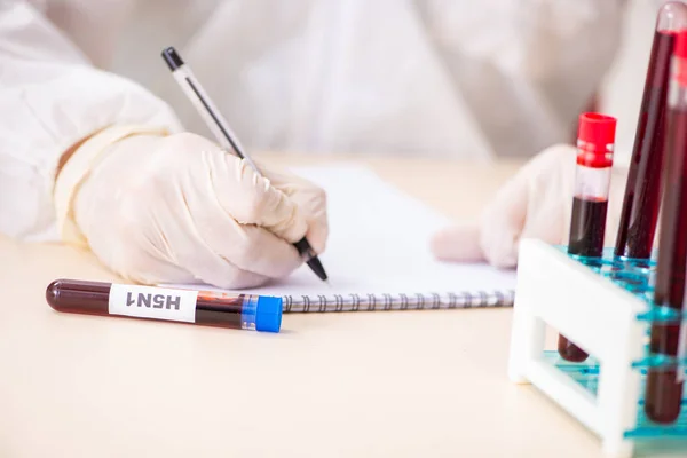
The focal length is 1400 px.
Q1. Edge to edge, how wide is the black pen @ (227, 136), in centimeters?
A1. 0.8 cm.

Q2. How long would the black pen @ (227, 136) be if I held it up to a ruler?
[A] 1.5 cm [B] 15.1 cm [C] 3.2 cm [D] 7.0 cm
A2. [B] 15.1 cm

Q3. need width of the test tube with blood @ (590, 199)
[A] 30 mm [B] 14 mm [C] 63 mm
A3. [B] 14 mm

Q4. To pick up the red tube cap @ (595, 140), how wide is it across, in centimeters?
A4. 1.6 cm.

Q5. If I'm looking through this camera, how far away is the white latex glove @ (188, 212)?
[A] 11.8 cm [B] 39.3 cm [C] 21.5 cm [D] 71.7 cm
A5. [D] 71.7 cm

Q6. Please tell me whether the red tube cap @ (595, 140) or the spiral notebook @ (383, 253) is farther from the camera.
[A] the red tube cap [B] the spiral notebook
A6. [B] the spiral notebook

